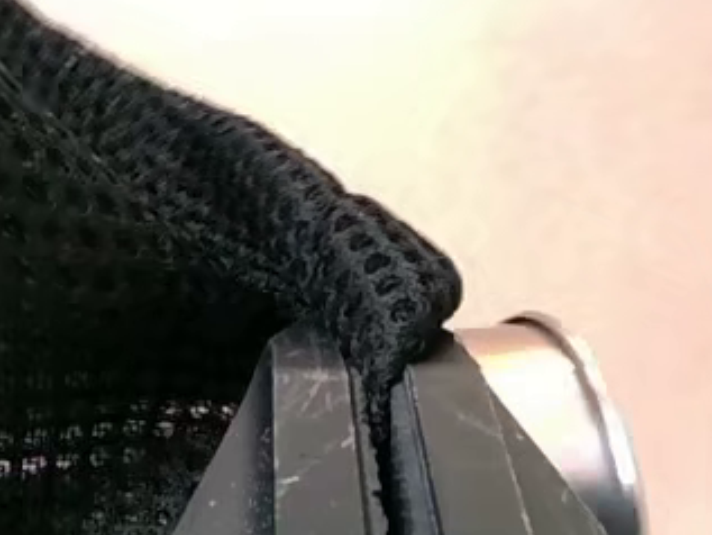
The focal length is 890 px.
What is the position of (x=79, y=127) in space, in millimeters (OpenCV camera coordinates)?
(-33, -17, 105)

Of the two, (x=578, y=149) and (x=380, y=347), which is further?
(x=578, y=149)

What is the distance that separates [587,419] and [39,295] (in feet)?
0.194

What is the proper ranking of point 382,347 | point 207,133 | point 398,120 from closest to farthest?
1. point 382,347
2. point 207,133
3. point 398,120

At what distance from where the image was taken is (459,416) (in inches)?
2.71

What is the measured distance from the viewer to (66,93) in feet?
0.357

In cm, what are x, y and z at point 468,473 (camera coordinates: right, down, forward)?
(0.8, 1.5, 6.4)

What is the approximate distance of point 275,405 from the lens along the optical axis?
0.068 metres

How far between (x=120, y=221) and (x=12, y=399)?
23 mm

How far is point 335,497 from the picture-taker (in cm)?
6.1

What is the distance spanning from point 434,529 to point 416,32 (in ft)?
0.777

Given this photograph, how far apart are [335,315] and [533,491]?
24 millimetres

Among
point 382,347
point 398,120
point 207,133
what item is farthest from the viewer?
point 398,120

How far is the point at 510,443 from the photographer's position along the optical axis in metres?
0.067

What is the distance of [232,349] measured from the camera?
0.329 feet

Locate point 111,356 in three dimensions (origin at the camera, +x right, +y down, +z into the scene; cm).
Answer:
(-2.8, 1.0, 9.8)

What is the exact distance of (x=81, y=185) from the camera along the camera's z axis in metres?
0.091

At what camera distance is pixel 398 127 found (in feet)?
0.869

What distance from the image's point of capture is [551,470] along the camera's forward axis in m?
0.066

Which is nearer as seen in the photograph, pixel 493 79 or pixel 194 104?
pixel 194 104

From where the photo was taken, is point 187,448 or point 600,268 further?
point 600,268

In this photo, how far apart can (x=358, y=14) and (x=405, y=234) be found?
0.193 meters
